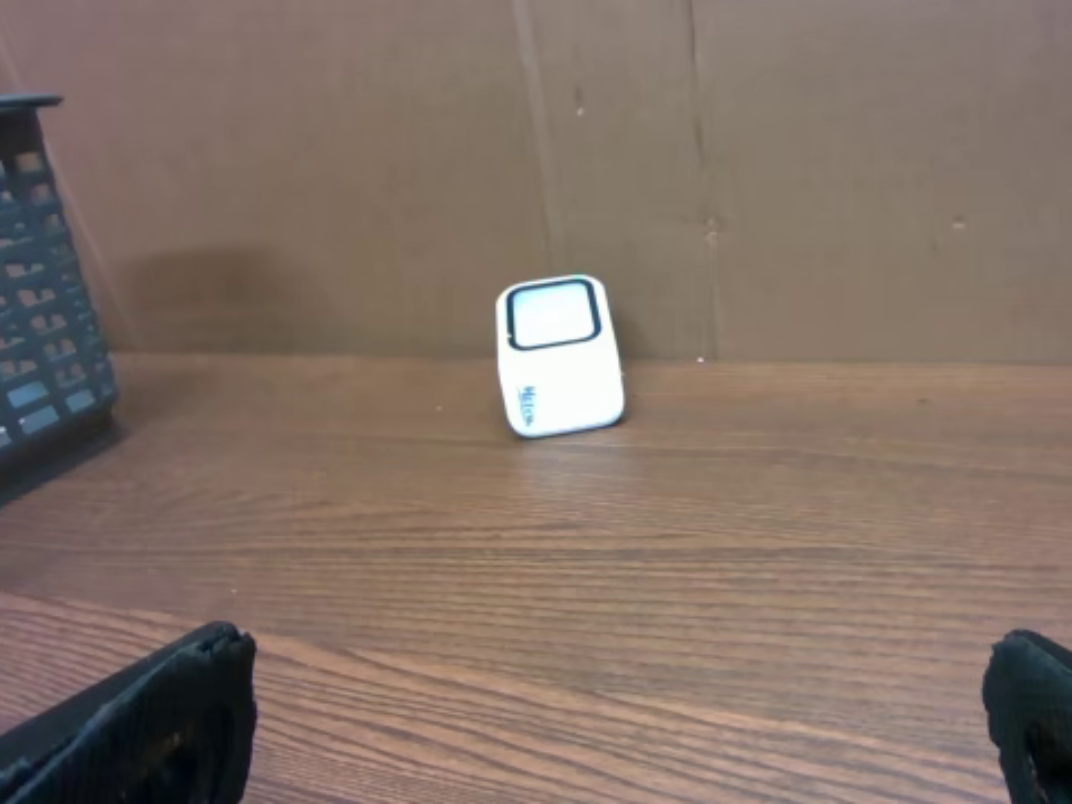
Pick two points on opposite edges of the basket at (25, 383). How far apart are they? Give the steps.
True span ~ 26.8 cm
Edges: (25, 97), (25, 456)
Span in pixels = 456 - 97 = 359 px
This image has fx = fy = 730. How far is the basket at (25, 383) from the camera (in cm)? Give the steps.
Depth = focal length * true span / span in pixels = 730 * 26.8 / 359 = 54.5 cm
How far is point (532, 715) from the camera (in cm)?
31.6
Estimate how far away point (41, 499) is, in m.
0.557
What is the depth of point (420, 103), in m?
0.637
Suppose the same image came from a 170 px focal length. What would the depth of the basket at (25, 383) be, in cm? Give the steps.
Depth = focal length * true span / span in pixels = 170 * 26.8 / 359 = 12.7 cm
